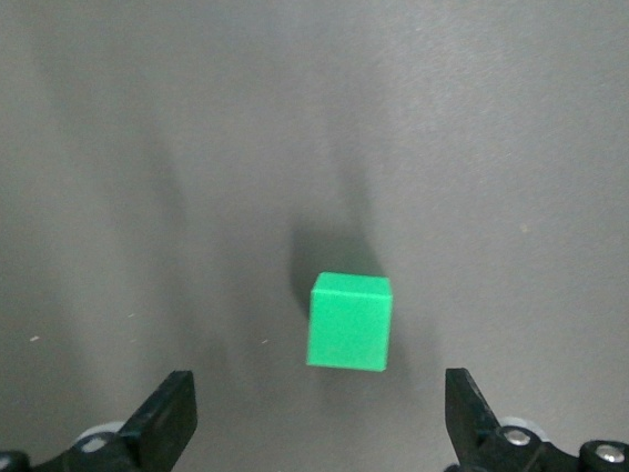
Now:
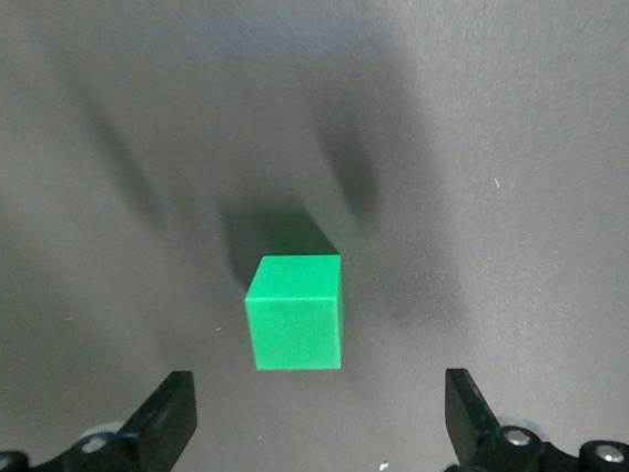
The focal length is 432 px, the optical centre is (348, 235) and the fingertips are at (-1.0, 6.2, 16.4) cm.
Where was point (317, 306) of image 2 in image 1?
[374, 303]
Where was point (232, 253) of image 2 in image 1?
[294, 267]
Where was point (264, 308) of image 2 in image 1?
[328, 301]
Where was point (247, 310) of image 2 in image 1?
[312, 301]
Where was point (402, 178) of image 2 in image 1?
[445, 216]
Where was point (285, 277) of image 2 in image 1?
[345, 281]
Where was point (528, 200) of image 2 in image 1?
[548, 244]
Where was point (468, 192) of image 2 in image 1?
[499, 233]
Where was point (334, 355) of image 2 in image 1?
[381, 355]
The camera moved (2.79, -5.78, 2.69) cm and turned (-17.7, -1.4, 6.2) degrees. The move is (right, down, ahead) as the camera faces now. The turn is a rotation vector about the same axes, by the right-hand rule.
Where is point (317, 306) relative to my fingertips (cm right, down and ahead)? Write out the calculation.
Same point in image 1: (374, 303)
Lens distortion: small
With the camera's turn undone = (374, 303) rotated by (17.7, 1.4, -6.2) degrees = (385, 165)
Shift in y = 165 - 306 = -141 px
Pixels from centre = 165 - 235 = -70 px
Depth = (focal length * move down - pixels from centre * move ahead) / shift = (432 * (-5.78) - (-70) * 2.69) / (-141) = (-2496.96 - (-188.3)) / (-141) = -2308.66 / (-141) = 16.4 cm
Right of the camera = (x - centre x) * depth / focal length = (317 - 348) * 16.4 / 432 = -1.2 cm
Down from the camera = (y - centre y) * depth / focal length = (306 - 235) * 16.4 / 432 = 2.7 cm
Offset = (right, down, depth) - fingertips = (-1.2, 2.7, 16.4) - (-1.0, 6.2, 16.4) = (-0.2, -3.5, 0.0) cm
Would the fingertips close on that exact spot? no
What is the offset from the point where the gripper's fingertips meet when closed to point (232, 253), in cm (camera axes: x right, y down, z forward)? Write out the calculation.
Same point in image 1: (294, 267)
Lens distortion: small
With the camera's turn undone = (294, 267) rotated by (17.7, 1.4, -6.2) degrees = (300, 137)
Shift in y = 137 - 253 = -116 px
Pixels from centre = 137 - 235 = -98 px
Depth = (focal length * move down - pixels from centre * move ahead) / shift = (432 * (-5.78) - (-98) * 2.69) / (-116) = (-2496.96 - (-263.62)) / (-116) = -2233.34 / (-116) = 19.3 cm
Right of the camera = (x - centre x) * depth / focal length = (232 - 348) * 19.3 / 432 = -5.2 cm
Down from the camera = (y - centre y) * depth / focal length = (253 - 235) * 19.3 / 432 = 0.8 cm
Offset = (right, down, depth) - fingertips = (-5.2, 0.8, 19.3) - (-1.0, 6.2, 16.4) = (-4.2, -5.4, 2.9) cm
Would the fingertips close on that exact spot? no
